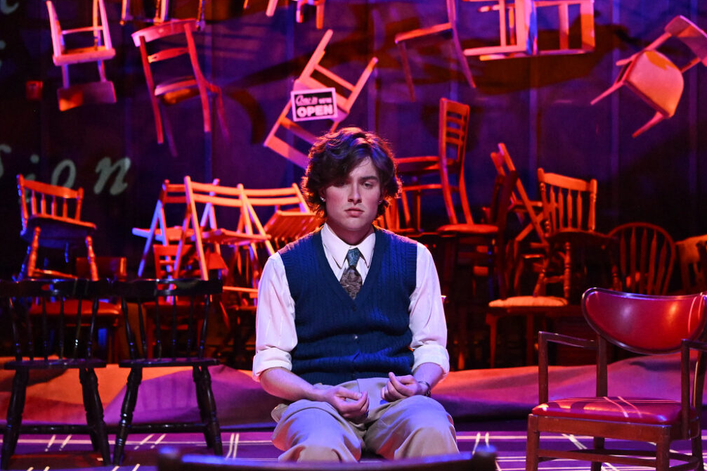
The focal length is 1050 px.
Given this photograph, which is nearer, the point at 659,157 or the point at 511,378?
the point at 511,378

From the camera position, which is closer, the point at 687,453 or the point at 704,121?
the point at 687,453

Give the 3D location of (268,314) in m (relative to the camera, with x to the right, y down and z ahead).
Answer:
(-0.22, 0.20, 2.76)

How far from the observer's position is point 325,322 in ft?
9.04

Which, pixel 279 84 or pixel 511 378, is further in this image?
pixel 279 84

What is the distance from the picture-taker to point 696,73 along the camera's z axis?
7.92m

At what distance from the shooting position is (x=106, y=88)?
8167 mm

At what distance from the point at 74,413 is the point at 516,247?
3.28 metres

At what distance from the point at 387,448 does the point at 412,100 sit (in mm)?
5751

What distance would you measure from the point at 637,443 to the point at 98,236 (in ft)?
15.4

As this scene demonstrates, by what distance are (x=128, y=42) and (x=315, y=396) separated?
19.8ft

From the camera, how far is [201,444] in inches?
211

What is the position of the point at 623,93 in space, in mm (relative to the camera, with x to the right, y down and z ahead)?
(2086, -1096, 8031)

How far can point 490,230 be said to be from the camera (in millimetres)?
6763

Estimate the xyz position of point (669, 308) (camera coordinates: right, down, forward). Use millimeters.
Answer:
(1087, 253, 3565)

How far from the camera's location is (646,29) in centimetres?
802

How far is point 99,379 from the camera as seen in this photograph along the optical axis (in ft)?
19.4

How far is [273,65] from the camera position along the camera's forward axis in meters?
8.19

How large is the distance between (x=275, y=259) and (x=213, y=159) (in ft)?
18.1

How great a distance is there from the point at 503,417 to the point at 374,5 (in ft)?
12.4

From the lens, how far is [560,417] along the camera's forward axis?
3350mm
